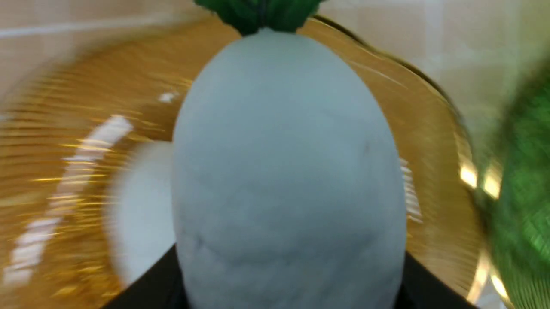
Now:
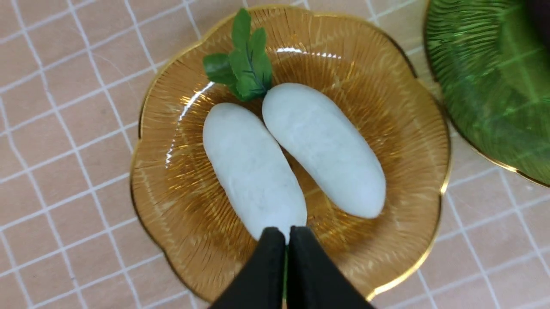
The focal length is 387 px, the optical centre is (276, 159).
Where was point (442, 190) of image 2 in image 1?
out of view
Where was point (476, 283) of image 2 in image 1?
out of view
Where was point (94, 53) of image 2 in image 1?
out of view
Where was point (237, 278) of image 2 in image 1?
on the gripper
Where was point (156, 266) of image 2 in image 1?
out of view
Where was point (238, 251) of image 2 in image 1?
out of view
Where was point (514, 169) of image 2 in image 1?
out of view
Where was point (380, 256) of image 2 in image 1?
out of view
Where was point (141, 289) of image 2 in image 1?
out of view
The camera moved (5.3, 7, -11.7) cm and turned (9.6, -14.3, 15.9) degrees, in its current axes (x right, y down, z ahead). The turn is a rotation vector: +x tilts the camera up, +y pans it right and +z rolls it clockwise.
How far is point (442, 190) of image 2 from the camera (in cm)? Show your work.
Same point in image 1: out of view, so can't triangulate
Depth by eye ~ 29.1 cm
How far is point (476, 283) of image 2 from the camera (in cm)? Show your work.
Same point in image 1: out of view, so can't triangulate
Depth by eye ~ 31.6 cm
